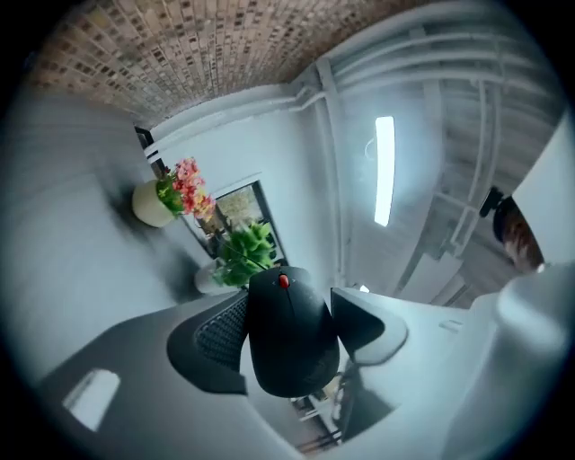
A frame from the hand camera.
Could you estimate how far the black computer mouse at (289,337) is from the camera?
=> About 0.08 m
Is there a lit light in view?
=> Yes, there is.
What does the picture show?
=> A fisheye view of a room with a black computer mouse between gripper fingers, potted plants, a brick surface and a bright ceiling light.
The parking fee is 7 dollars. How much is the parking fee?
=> 7 dollars
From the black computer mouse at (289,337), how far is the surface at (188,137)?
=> About 2.25 m
